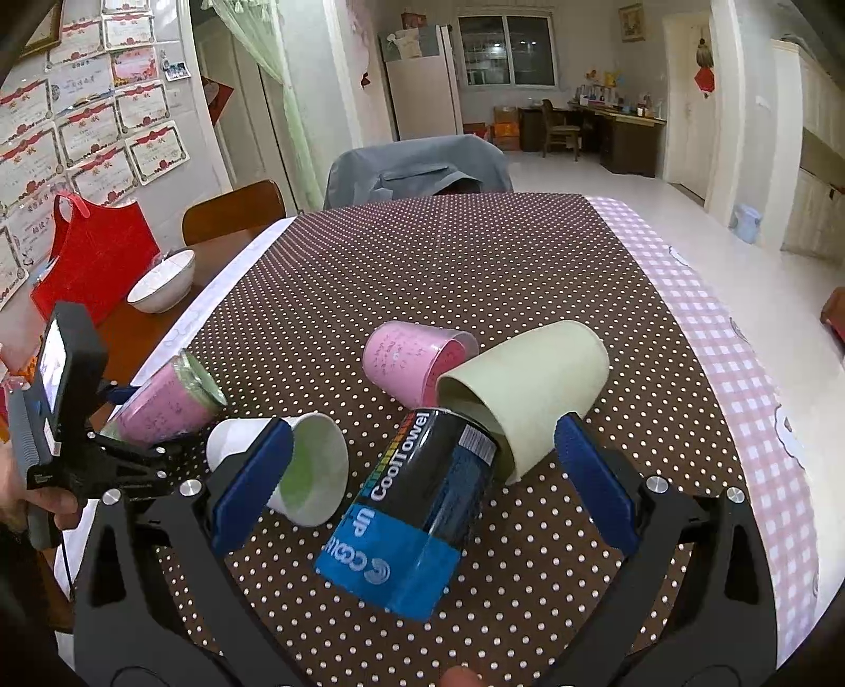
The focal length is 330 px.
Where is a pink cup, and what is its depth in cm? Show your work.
Position in the image: (412, 364)
Edges: (386, 394), (436, 327)
Size in the image = sqrt((436 - 386)**2 + (394 - 327)**2) = 84 px
Real size ~ 6.4 cm
Distance = focal length * real size / size in the image = 330 * 6.4 / 84 = 25.1 cm
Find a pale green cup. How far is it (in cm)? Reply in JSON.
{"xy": [534, 385], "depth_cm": 18.6}
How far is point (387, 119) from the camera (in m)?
3.058
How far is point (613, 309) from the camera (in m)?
0.320
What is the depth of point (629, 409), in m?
0.225
